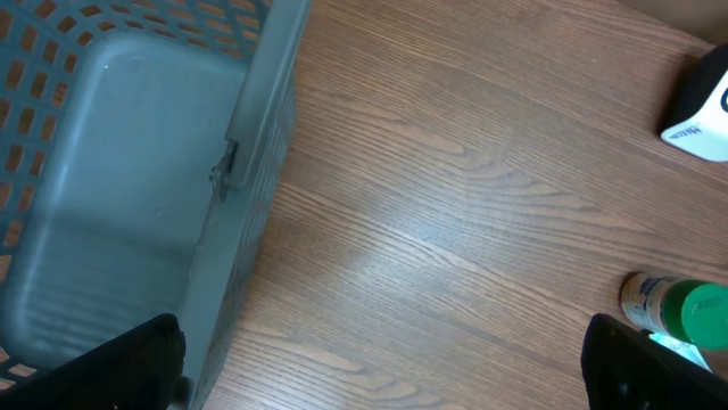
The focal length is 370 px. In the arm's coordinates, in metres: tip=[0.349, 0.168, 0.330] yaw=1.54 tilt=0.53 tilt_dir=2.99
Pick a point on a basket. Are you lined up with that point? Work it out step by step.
Basket: pixel (148, 101)
Spot straight below the gripper: (343, 253)
Gap right in the image ~ -0.220 m
Gap up in the image ~ 0.165 m
Image right, in the arm's axes = (cos(yaw), sin(yaw)) = (cos(1.54), sin(1.54)) = (0.031, 1.000)
Image up, in the arm's axes = (-sin(yaw), cos(yaw)) = (-1.000, 0.031)
Move = gap right * image right + gap up * image up = -0.220 * (0.031, 1.000) + 0.165 * (-1.000, 0.031) = (-0.172, -0.215) m
New position = tip + move = (0.349, 0.168) + (-0.172, -0.215) = (0.177, -0.047) m
Distance to move = sqrt((-0.172)**2 + (-0.215)**2) = 0.275 m
Lined up (within 0.02 m)? 0.275 >= 0.02, so no
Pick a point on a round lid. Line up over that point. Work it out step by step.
Round lid: pixel (703, 313)
Spot straight below the gripper: (343, 253)
Gap right in the image ~ 0.358 m
Gap up in the image ~ -0.051 m
Image right, in the arm's axes = (cos(yaw), sin(yaw)) = (cos(1.54), sin(1.54)) = (0.031, 1.000)
Image up, in the arm's axes = (-sin(yaw), cos(yaw)) = (-1.000, 0.031)
Move = gap right * image right + gap up * image up = 0.358 * (0.031, 1.000) + (-0.051) * (-1.000, 0.031) = (0.062, 0.356) m
New position = tip + move = (0.349, 0.168) + (0.062, 0.356) = (0.411, 0.524) m
Distance to move = sqrt(0.062**2 + 0.356**2) = 0.361 m
Lined up before moving (within 0.02 m)? 0.361 >= 0.02, so no
